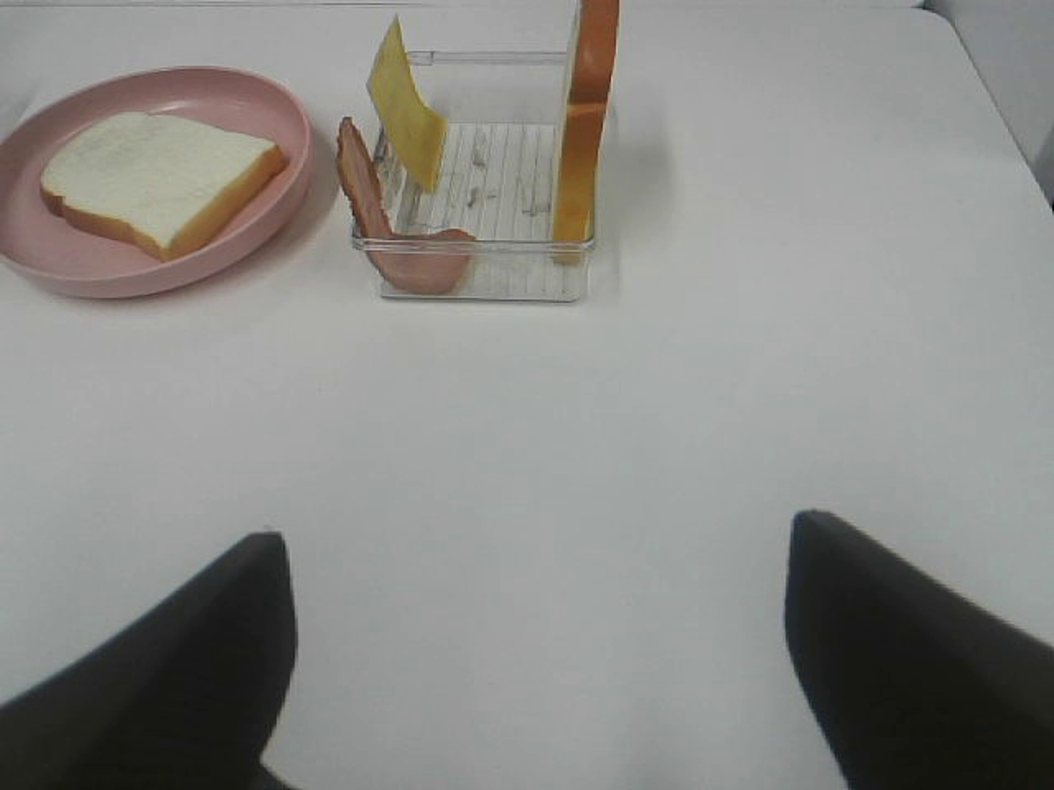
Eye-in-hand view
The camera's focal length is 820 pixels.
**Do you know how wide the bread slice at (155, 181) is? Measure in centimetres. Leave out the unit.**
12.9

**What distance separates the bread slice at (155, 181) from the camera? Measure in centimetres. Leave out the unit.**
49.8

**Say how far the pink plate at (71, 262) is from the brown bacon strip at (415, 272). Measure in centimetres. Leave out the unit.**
20.8

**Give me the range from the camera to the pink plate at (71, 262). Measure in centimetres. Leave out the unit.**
48.9

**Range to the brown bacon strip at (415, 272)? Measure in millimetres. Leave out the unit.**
460

